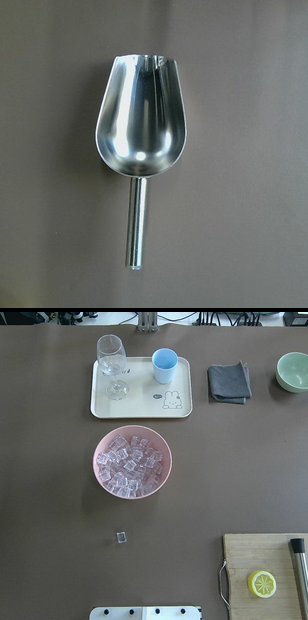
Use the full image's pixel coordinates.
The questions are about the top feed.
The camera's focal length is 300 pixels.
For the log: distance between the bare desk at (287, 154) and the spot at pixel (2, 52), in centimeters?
About 36.3 centimeters.
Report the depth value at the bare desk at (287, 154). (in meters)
Somewhere near 0.350 meters.
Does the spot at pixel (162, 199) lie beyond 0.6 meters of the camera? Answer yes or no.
No
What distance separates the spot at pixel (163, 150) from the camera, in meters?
Its depth is about 0.309 meters.
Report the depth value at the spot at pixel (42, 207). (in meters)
0.363 meters, roughly.
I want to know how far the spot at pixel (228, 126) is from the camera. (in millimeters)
Roughly 352 millimeters.
